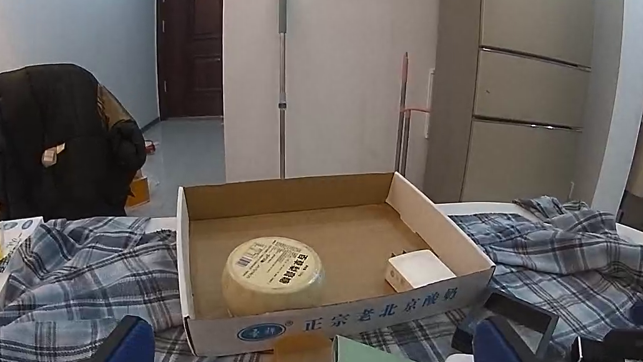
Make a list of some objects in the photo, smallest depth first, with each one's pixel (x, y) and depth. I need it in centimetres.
- round packaged food container: [263, 274], 24.6 cm
- small white box: [405, 272], 30.2 cm
- cardboard box tray: [355, 223], 40.3 cm

